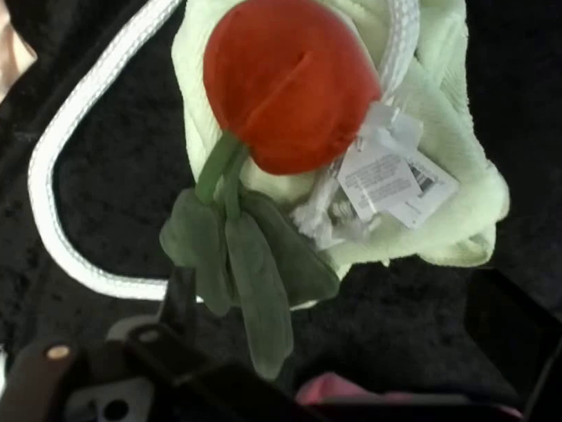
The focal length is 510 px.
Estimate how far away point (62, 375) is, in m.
0.099
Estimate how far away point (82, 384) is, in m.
0.102
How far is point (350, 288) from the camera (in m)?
0.320
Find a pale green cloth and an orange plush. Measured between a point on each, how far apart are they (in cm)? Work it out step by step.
Pale green cloth: pixel (452, 241), depth ~ 24.6 cm
Orange plush: pixel (292, 82), depth ~ 21.0 cm
Gap across the image ~ 10.6 cm
Depth gap = 24.6 - 21.0 = 3.6 cm
Total distance = sqrt(gap across the image**2 + depth gap**2) = sqrt(10.6**2 + 3.6**2) = 11.2 cm
